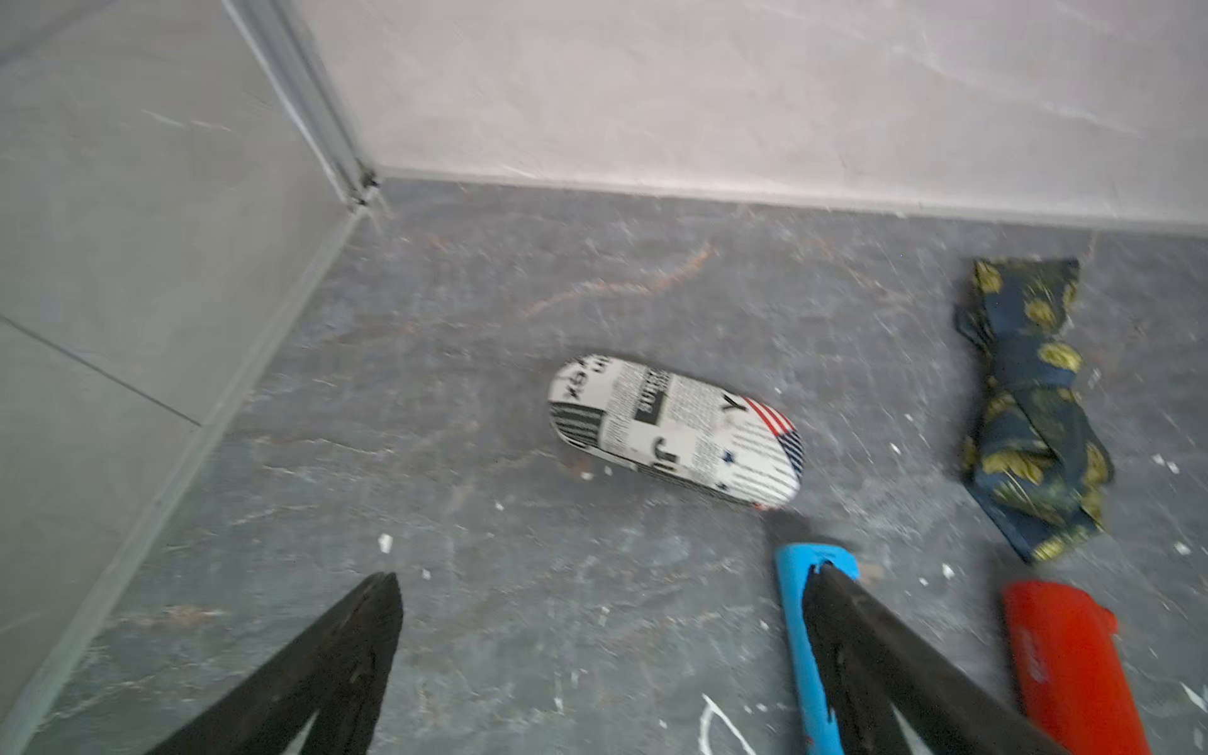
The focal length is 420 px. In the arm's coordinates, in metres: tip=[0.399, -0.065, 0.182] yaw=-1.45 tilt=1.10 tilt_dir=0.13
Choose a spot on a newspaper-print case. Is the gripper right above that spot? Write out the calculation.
Newspaper-print case: pixel (660, 423)
Going straight down, the gripper lands at: (609, 651)
Offset right in the image ≈ 0.032 m
Offset up in the image ≈ 0.104 m
Image right, in the arm's axes = (cos(yaw), sin(yaw)) = (cos(-1.45), sin(-1.45)) = (0.121, -0.993)
Image up, in the arm's axes = (-sin(yaw), cos(yaw)) = (0.993, 0.121)
Move = offset right · image right + offset up · image up = 0.032 · (0.121, -0.993) + 0.104 · (0.993, 0.121) = (0.107, -0.019) m
Goal = tip + move = (0.399, -0.065) + (0.107, -0.019) = (0.506, -0.084) m
Length of the move = √(0.107² + (-0.019)²) = 0.109 m
Lined up (within 0.02 m)? 0.109 ≥ 0.02, so no
